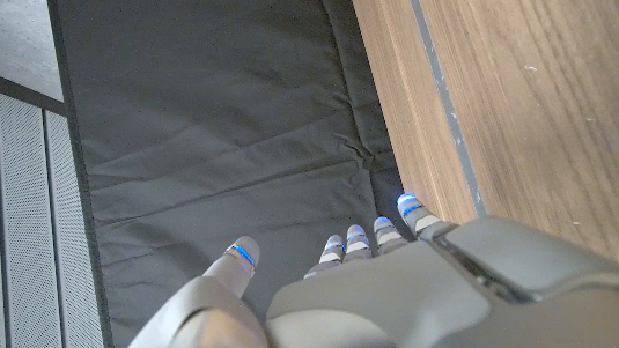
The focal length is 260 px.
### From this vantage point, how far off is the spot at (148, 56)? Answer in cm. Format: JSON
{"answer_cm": 70.5}

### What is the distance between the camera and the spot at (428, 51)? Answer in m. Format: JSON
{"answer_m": 0.279}

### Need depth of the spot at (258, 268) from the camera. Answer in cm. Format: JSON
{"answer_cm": 60.0}

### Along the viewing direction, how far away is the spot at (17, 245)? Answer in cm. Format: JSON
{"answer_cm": 106.4}

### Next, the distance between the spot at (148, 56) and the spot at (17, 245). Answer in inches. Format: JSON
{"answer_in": 43.5}

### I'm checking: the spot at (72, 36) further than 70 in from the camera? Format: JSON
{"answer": false}

